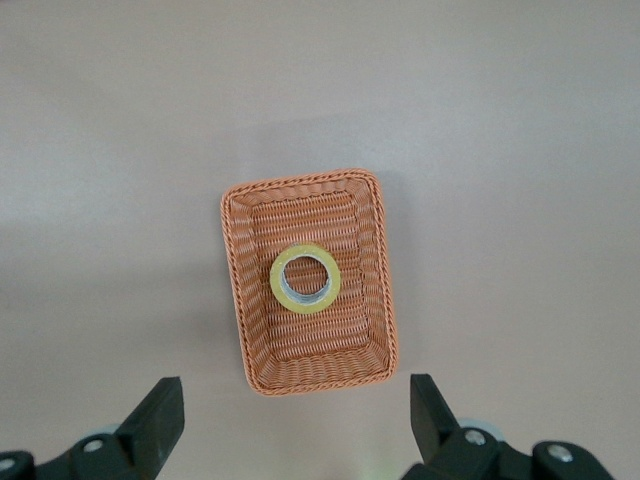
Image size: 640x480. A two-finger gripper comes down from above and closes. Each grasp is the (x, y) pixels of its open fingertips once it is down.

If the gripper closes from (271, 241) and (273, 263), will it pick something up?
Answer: No

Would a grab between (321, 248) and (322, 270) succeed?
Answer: No

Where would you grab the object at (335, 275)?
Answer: [[319, 279], [345, 284]]

